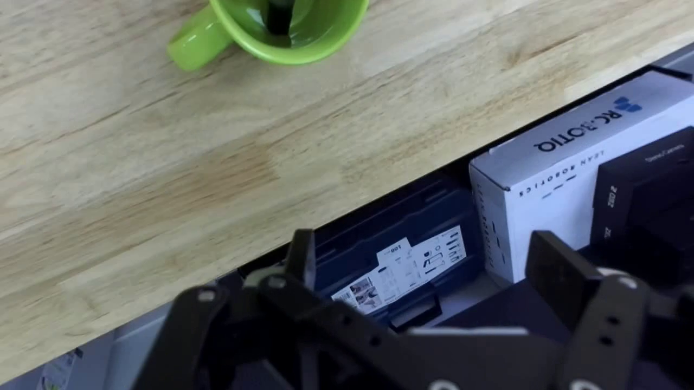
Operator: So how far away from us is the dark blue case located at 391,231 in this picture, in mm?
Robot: About 731 millimeters
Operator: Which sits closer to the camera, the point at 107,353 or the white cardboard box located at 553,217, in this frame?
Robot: The white cardboard box located at 553,217
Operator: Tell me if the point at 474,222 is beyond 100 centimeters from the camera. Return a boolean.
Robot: False
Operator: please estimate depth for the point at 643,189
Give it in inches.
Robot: About 27.5 inches
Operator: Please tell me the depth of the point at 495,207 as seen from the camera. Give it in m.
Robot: About 0.727 meters
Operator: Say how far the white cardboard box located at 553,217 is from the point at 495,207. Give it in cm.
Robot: About 12.5 centimeters
